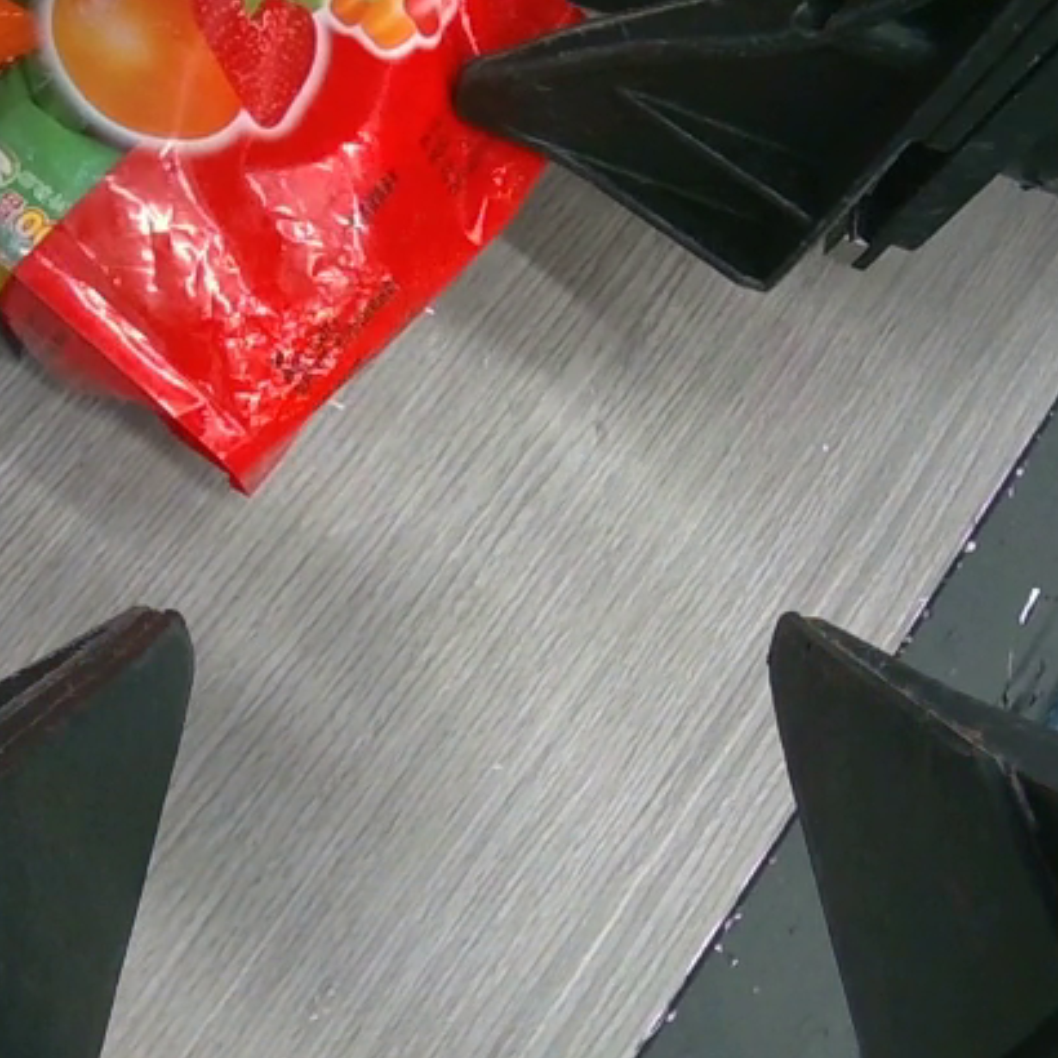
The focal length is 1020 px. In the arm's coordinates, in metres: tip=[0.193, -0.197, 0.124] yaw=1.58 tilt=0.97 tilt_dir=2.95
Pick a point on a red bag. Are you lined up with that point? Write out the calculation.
Red bag: at (267, 169)
Where the gripper would land if it went straight down: (356, 609)
Offset right in the image ≈ -0.029 m
Offset up in the image ≈ 0.085 m
Image right, in the arm's axes = (cos(yaw), sin(yaw)) = (cos(1.58), sin(1.58)) = (-0.009, 1.000)
Image up, in the arm's axes = (-sin(yaw), cos(yaw)) = (-1.000, -0.009)
Move = offset right * image right + offset up * image up = -0.029 * (-0.009, 1.000) + 0.085 * (-1.000, -0.009) = (-0.085, -0.030) m
New position = tip + move = (0.193, -0.197) + (-0.085, -0.030) = (0.108, -0.227) m
Distance to move = sqrt((-0.085)^2 + (-0.030)^2) = 0.090 m
Lined up (within 0.02 m)? 0.090 >= 0.02, so no
